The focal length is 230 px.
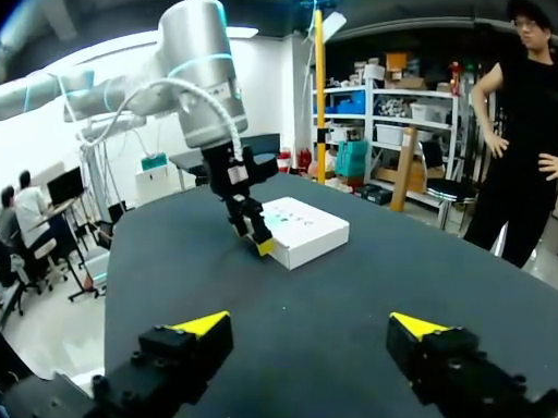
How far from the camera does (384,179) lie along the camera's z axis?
2766 millimetres

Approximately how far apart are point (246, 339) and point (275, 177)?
0.763 m

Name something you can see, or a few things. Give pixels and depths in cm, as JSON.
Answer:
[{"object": "box", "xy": [308, 232], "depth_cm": 39.5}, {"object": "dark table", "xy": [334, 385], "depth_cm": 17.7}]

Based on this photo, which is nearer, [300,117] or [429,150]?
[429,150]

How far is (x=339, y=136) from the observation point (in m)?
2.934

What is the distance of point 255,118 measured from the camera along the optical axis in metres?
3.424

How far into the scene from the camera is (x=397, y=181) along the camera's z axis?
88.90 inches

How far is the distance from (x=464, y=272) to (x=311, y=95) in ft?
11.894

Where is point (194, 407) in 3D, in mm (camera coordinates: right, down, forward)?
(-97, 199, 156)

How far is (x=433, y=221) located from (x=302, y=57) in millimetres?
3175

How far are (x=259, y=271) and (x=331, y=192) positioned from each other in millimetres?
455

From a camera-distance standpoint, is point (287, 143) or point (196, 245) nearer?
point (196, 245)

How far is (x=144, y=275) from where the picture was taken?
37.5 cm

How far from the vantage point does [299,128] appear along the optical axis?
141.95 inches

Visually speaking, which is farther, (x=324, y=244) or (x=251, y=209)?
(x=324, y=244)

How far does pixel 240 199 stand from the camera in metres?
0.336

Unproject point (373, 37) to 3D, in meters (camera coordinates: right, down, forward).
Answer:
(1.313, -2.692, 2.552)

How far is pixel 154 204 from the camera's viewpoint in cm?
77.3
